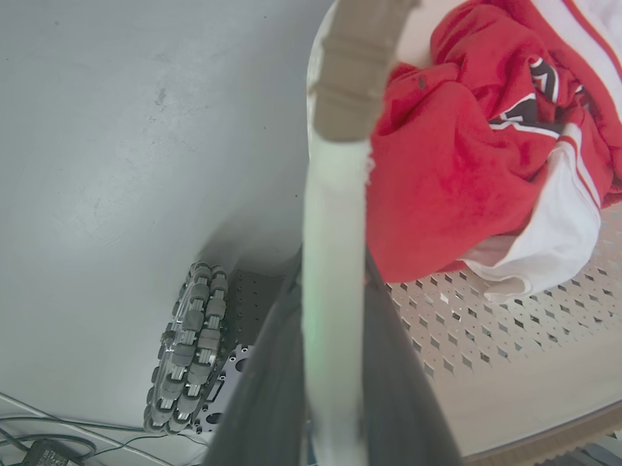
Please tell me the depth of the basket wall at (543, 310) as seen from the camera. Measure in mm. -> Maybe 224 millimetres.
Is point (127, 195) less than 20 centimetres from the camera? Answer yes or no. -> No.
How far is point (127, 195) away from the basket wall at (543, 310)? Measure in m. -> The distance is about 0.480 metres.
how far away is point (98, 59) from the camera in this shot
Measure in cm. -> Point (98, 59) sits about 34.9 centimetres away.
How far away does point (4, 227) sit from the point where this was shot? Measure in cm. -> It's 43.6 centimetres away.
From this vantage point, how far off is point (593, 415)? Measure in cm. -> Maybe 15.9 centimetres.
